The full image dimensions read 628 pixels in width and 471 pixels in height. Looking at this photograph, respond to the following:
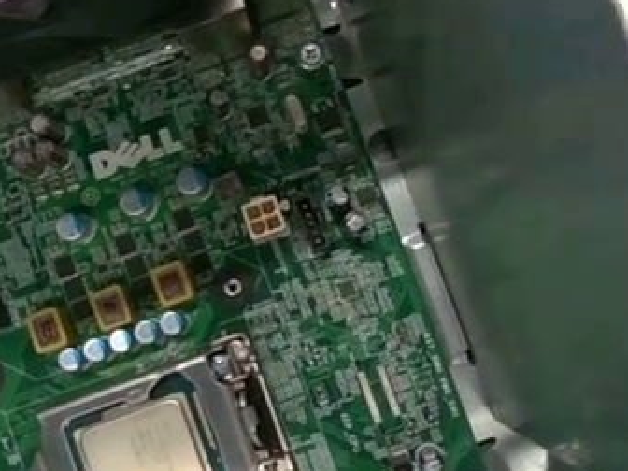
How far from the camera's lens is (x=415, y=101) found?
0.175m

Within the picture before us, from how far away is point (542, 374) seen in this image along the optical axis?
0.485 ft

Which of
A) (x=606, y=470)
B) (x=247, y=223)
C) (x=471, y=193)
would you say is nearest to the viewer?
(x=606, y=470)

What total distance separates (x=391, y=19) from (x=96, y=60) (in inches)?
3.73

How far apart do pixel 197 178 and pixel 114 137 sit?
31 millimetres

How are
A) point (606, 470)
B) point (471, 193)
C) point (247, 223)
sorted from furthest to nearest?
point (247, 223), point (471, 193), point (606, 470)

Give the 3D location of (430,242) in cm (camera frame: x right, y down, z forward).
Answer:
(3.5, 0.2, 22.0)

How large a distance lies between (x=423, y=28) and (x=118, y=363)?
12.5cm

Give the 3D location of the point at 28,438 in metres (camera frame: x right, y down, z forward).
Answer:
(-0.080, 0.057, 0.207)

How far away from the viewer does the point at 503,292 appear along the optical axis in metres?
0.157

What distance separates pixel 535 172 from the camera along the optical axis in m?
0.112

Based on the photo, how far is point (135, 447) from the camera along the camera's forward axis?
0.657 feet

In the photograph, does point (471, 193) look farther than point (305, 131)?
No

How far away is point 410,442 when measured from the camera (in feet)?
0.676

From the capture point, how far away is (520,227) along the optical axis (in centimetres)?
12.9

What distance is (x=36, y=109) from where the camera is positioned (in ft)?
0.709

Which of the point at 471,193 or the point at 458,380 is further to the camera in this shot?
the point at 458,380

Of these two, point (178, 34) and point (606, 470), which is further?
point (178, 34)

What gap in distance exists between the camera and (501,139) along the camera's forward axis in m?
0.123

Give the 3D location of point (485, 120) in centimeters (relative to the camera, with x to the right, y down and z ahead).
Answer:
(3.0, -2.0, 12.8)

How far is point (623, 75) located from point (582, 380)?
2.53 inches

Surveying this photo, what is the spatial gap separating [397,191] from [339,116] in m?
0.028

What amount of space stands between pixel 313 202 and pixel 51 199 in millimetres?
76
